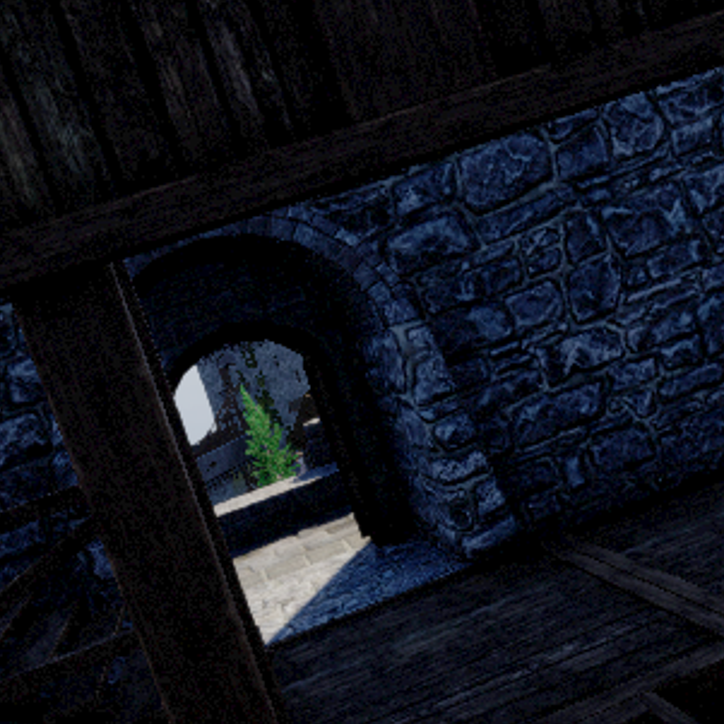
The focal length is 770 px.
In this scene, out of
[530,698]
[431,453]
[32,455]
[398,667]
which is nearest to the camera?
[530,698]

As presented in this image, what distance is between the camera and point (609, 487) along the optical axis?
24.8 ft

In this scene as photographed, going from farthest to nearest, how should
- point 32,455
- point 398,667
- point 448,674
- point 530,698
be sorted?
point 32,455, point 398,667, point 448,674, point 530,698

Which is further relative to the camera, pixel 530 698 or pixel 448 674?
pixel 448 674

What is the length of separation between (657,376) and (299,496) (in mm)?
5534

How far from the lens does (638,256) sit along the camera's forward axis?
769 centimetres

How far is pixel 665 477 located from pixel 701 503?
592mm

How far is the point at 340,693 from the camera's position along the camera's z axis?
5526 mm

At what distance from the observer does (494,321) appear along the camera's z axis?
7361mm

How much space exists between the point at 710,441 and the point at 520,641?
135 inches

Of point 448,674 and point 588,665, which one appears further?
point 448,674

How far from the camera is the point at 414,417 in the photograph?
7124 mm

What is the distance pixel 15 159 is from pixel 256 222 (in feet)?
14.4

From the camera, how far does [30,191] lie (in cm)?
246

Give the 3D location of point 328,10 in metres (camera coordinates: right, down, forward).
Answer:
(-0.12, -1.15, 2.65)

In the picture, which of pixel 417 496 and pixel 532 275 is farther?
pixel 417 496

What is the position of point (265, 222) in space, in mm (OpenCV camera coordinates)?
(-867, -1195, 6822)

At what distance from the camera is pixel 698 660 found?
4566 mm

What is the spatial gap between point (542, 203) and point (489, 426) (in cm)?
215

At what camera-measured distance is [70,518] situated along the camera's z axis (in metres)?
6.24

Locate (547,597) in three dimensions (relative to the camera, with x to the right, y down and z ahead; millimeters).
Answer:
(1453, 1897, 6126)

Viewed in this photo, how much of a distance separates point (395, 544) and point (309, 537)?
220 centimetres

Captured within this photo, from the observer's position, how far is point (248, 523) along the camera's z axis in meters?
11.1
